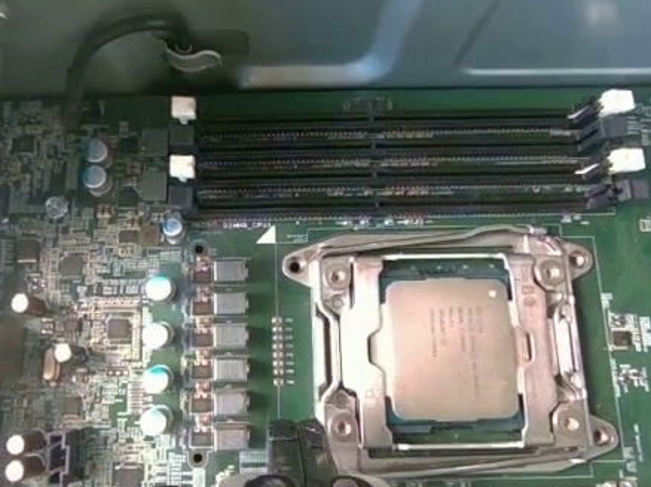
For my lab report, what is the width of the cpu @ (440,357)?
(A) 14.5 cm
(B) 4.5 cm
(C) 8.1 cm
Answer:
(B) 4.5 cm
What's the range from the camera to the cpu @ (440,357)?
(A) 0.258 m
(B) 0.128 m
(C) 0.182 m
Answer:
(C) 0.182 m
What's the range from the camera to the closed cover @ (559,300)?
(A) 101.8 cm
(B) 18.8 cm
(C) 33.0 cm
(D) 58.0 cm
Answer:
(B) 18.8 cm
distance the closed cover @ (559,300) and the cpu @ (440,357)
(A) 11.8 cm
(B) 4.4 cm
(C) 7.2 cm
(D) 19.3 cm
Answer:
(B) 4.4 cm
